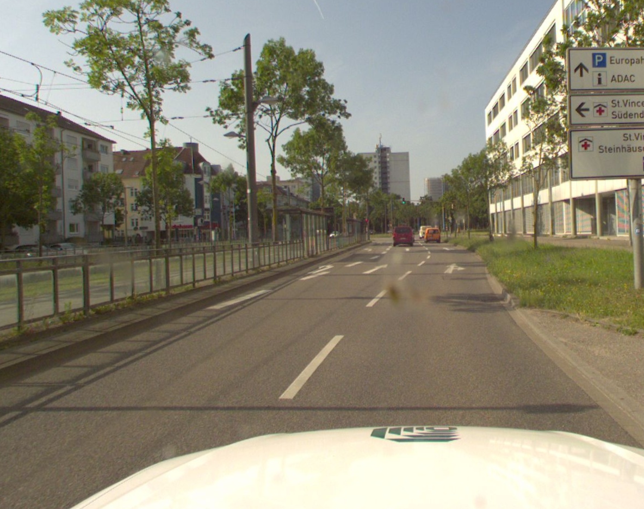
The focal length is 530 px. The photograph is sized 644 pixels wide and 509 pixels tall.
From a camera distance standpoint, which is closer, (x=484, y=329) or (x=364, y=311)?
(x=484, y=329)

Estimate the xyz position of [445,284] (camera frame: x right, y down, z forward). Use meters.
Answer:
(3.56, 0.84, 14.50)

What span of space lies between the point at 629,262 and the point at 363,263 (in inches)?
498

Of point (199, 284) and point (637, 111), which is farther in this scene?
point (199, 284)

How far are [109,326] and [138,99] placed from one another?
6.22 m

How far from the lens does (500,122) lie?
6323 cm

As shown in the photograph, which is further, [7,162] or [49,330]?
[7,162]

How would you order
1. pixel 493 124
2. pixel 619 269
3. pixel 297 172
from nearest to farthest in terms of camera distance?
pixel 619 269 < pixel 297 172 < pixel 493 124

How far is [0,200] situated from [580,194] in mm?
45907

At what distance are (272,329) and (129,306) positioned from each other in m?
3.00

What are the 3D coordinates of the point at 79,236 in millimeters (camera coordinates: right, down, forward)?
(-29160, -2406, 71297)

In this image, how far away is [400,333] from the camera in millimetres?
7948

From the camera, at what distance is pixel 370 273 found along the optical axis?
60.9ft

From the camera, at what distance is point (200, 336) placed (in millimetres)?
8243

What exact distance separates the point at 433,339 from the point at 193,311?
537 centimetres

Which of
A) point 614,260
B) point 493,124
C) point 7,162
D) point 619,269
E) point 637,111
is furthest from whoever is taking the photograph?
point 493,124

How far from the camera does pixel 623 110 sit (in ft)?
28.9

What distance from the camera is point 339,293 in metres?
13.0

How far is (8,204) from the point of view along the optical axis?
4278 centimetres

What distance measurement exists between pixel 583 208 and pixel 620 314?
113 ft

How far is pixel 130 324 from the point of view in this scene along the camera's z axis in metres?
8.84

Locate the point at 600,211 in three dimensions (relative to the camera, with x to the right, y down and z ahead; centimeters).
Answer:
(1823, -273, 3181)

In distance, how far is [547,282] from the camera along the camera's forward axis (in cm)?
1109
